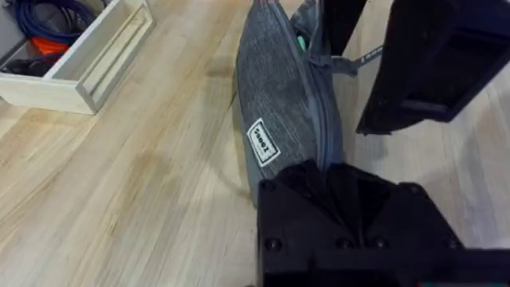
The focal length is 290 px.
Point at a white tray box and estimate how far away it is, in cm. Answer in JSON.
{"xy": [88, 56], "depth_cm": 34.4}
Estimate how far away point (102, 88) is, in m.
0.34
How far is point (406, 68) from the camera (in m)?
0.13
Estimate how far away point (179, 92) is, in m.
0.34
